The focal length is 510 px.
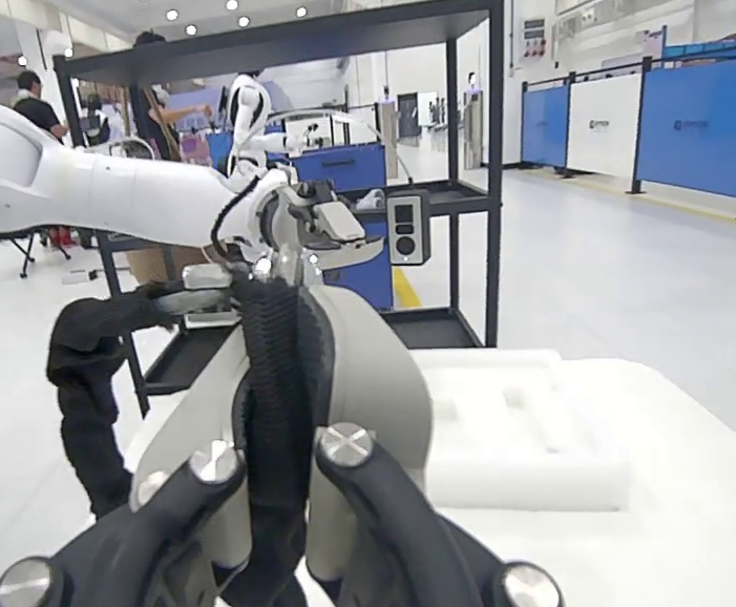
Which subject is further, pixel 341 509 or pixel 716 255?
pixel 716 255

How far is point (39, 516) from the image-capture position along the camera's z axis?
1.212 m

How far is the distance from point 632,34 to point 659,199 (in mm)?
2397

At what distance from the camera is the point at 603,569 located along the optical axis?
14.04 inches

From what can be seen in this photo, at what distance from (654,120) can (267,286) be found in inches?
173.24

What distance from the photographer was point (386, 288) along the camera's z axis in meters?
2.130

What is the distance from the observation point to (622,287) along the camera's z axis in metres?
2.471

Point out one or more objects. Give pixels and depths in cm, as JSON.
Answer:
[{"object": "sleeve", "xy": [273, 379], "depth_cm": 10.9}]

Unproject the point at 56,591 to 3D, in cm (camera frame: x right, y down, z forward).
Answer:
(-4.4, 4.1, 6.2)

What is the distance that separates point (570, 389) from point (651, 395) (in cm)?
11.8

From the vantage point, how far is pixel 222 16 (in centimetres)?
604.9

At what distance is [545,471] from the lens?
40.0 cm

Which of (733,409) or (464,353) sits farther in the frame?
(733,409)

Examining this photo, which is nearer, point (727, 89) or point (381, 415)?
point (381, 415)

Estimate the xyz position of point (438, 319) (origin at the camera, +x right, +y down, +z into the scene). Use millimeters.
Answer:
(164, 43, 1285)

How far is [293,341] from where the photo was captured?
0.111 meters

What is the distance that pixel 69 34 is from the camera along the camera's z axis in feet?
18.174

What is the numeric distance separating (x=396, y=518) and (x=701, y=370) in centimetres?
204.2
